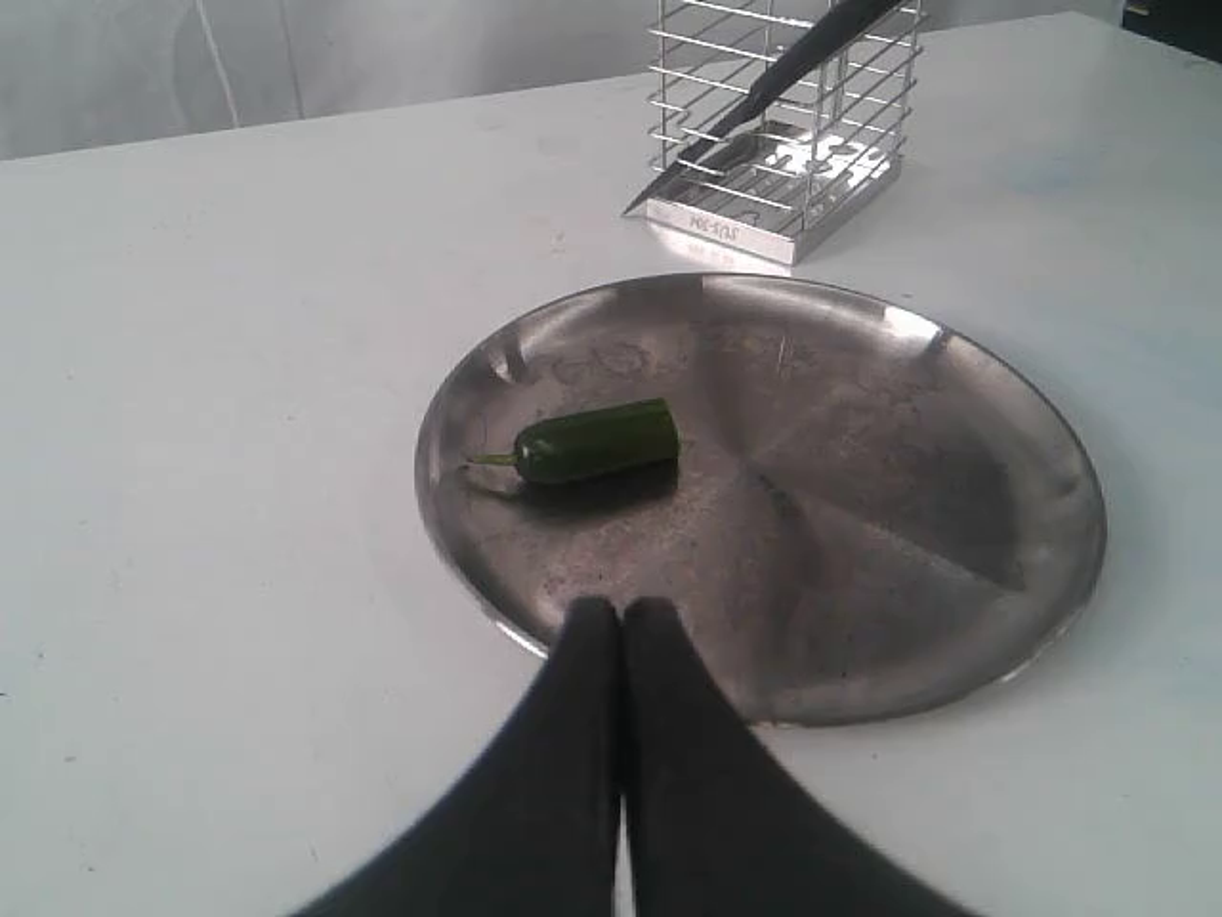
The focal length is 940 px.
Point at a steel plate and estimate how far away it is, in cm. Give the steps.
Location: (875, 530)
Opposite edges: (441, 387), (1086, 598)
Size in pixels = √((1086 - 441)² + (598 - 387)²) = 679 px
Real size ≈ 25.1 cm
Distance from the camera = focal length · real size / size in pixels = 940 · 25.1 / 679 = 34.7 cm
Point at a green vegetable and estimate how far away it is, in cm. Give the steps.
Location: (592, 444)
Opposite edges: (489, 465), (674, 426)
Size in pixels = √((674 - 489)² + (465 - 426)²) = 189 px
Real size ≈ 7.4 cm
Distance from the camera = focal length · real size / size in pixels = 940 · 7.4 / 189 = 36.8 cm
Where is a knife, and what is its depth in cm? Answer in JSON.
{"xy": [829, 29], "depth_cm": 50.3}
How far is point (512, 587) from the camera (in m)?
0.321
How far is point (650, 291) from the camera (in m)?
0.464
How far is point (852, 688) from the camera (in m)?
0.290
